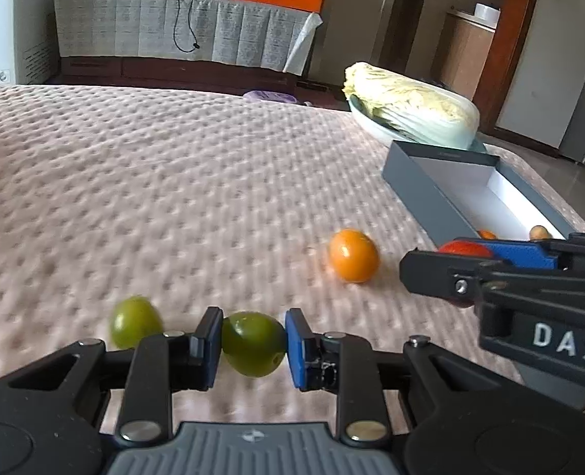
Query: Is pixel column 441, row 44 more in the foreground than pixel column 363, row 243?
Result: no
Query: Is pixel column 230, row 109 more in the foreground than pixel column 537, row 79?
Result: yes
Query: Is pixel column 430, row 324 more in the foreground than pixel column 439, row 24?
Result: yes
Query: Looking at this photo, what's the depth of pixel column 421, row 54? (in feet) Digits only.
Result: 10.5
